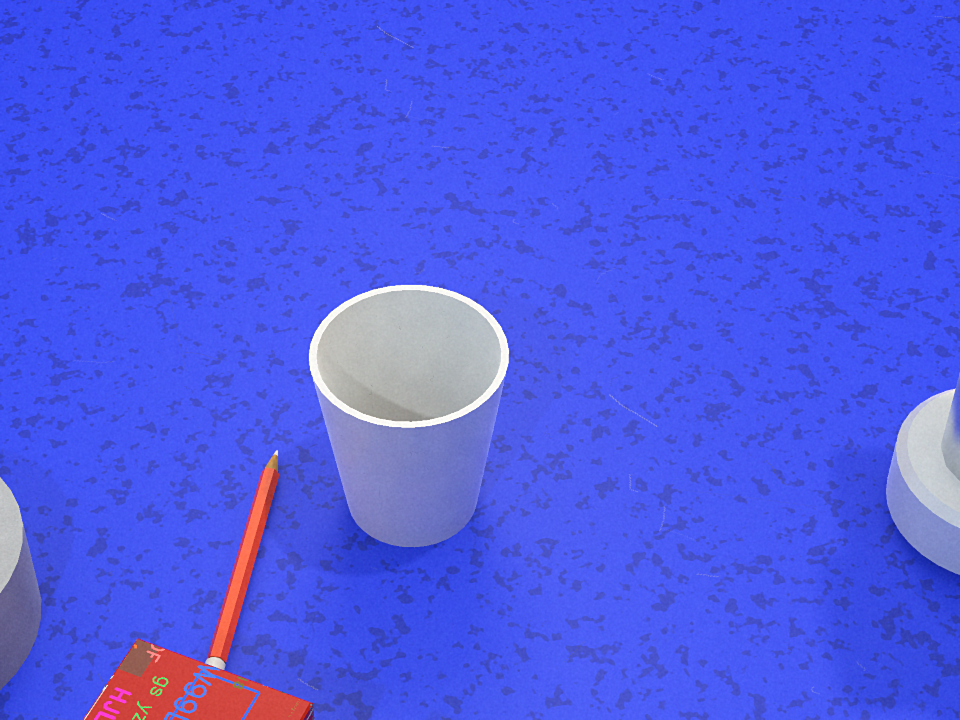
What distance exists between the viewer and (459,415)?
0.762 m

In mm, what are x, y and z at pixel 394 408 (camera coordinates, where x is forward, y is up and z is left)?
(847, -21, 37)

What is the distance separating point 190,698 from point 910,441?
32.4cm

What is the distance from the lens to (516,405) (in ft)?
2.903

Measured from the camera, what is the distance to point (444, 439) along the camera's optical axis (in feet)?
2.521

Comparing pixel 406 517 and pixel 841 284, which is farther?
pixel 841 284

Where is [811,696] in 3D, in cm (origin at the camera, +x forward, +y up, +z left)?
(77.7, -13.2, -13.0)

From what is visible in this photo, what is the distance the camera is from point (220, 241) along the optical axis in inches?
37.76

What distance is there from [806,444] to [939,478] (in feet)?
0.247

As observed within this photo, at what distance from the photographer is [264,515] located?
83.2cm

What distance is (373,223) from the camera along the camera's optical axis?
38.15 inches

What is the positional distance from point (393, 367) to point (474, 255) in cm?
13.6

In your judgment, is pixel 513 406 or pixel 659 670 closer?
pixel 659 670

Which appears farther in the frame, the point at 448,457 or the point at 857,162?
the point at 857,162

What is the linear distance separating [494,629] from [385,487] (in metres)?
0.072

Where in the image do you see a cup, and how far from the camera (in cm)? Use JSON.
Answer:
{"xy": [410, 380], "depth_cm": 83.9}

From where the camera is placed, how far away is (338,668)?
0.785m

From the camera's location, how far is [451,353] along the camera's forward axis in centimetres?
82.5
